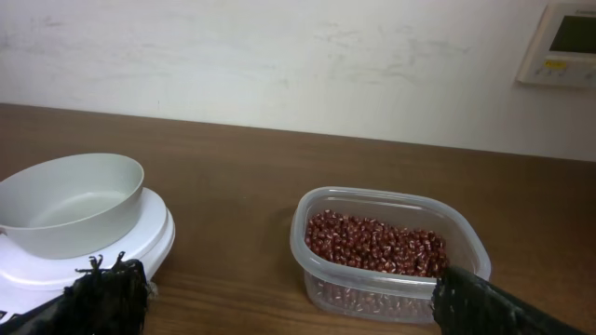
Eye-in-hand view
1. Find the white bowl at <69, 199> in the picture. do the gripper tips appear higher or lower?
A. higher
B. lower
B
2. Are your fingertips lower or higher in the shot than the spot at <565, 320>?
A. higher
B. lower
A
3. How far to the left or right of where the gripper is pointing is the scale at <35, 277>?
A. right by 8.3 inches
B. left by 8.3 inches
B
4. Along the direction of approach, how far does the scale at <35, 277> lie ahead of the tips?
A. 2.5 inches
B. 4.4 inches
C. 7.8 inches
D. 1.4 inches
B
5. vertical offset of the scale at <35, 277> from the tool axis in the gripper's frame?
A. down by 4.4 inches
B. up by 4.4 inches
A
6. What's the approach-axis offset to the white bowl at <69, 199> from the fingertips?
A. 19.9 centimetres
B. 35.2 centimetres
A
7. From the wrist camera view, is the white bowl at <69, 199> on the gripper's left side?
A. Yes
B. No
A
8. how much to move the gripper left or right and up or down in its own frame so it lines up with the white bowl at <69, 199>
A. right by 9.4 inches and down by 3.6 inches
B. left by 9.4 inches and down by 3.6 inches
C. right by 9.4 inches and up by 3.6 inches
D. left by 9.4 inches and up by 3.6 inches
B
